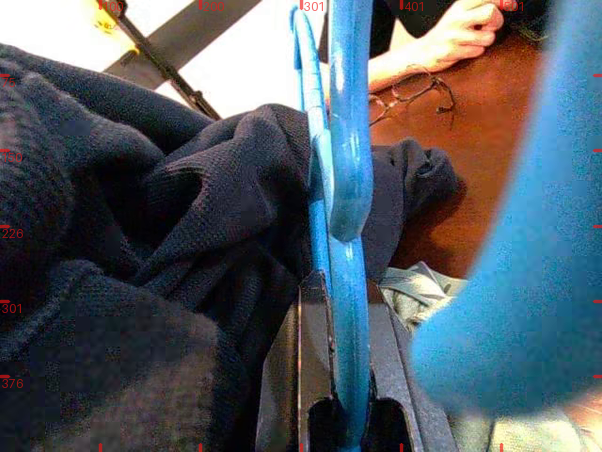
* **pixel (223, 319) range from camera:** 0.102 meters
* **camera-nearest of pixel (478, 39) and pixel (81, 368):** pixel (81, 368)
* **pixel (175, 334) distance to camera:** 0.075 meters
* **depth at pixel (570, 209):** 0.060 meters
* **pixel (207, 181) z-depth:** 0.094 meters
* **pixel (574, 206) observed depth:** 0.060 meters
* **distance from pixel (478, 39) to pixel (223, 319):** 0.520 meters
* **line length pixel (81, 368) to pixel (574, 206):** 0.086 meters
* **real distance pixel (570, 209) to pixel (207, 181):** 0.074 meters
